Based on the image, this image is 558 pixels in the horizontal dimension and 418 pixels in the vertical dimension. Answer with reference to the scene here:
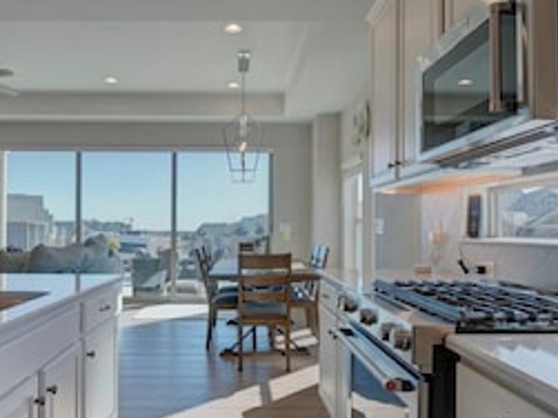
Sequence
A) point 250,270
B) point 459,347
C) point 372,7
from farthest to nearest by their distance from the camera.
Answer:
point 250,270, point 372,7, point 459,347

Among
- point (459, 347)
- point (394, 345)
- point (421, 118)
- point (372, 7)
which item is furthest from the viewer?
point (372, 7)

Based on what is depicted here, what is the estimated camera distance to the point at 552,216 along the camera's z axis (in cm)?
208

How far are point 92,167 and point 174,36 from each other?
3.46 m

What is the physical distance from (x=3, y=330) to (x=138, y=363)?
3.22m

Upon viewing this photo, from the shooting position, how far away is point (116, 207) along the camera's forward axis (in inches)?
294

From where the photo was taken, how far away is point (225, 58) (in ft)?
17.5

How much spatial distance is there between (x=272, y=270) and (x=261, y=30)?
203 centimetres

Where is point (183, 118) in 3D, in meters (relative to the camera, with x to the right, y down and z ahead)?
(-1.35, -1.22, 6.98)

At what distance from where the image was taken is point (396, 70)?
2.32 meters

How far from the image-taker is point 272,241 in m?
7.31

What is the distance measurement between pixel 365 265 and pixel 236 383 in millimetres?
1826

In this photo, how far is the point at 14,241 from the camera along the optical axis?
752cm

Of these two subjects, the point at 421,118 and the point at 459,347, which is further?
the point at 421,118

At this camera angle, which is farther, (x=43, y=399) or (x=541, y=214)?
(x=541, y=214)

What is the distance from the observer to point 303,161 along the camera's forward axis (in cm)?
744

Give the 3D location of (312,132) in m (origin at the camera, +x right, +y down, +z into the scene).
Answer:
(0.42, -1.06, 7.29)

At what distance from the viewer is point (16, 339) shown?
57.7 inches

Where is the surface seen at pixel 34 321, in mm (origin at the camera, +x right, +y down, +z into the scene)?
(-784, 359, 1566)

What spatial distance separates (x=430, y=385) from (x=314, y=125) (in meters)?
5.82

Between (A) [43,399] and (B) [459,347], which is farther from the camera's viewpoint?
(A) [43,399]

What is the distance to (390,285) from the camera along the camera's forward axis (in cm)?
205

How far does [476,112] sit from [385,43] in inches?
42.2
